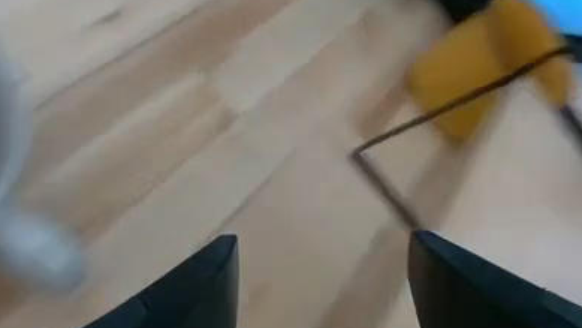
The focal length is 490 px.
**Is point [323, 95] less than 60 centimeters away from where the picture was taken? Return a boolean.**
true

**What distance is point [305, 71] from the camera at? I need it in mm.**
about 393 millimeters

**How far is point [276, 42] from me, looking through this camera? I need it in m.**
about 0.384 meters

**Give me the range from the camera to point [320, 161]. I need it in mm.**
about 373 millimeters

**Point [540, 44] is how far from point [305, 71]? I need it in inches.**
about 8.1 inches

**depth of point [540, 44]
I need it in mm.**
about 421 millimeters

